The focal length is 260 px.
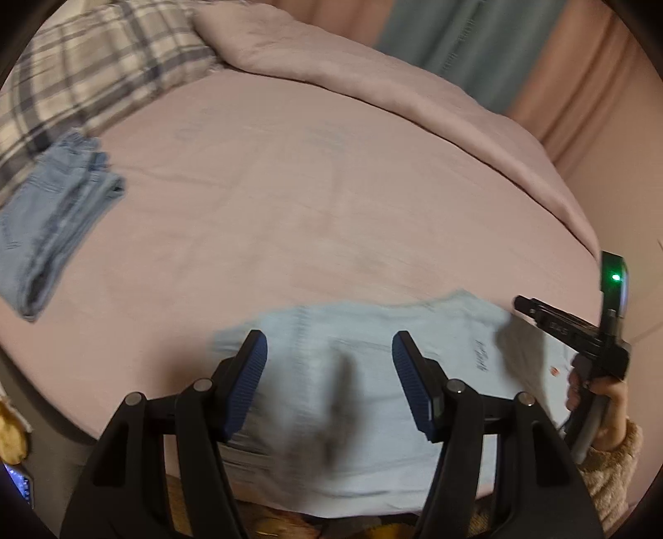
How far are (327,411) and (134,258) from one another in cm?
20.6

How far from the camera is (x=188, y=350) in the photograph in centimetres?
16.1

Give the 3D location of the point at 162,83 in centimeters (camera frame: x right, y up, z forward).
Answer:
(-31.4, 35.7, 30.0)

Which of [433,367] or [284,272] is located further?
[284,272]

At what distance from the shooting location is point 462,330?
229 millimetres

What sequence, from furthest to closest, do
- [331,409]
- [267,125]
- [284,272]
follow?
[267,125]
[284,272]
[331,409]

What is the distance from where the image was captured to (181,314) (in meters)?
0.173

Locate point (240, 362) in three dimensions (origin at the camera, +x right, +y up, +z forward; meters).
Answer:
(-0.033, -0.033, 0.088)

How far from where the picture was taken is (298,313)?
195 millimetres

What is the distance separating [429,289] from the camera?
0.258m

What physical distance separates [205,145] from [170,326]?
0.811 feet

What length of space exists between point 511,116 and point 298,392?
156.0 cm

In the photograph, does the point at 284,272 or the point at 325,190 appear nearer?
the point at 284,272

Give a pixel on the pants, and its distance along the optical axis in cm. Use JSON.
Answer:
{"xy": [356, 398], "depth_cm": 16.8}

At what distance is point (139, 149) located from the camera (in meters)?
0.251

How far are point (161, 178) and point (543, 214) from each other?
88.2 cm

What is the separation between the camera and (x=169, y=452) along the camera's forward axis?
4.69 inches

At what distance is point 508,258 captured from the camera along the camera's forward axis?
0.347 m
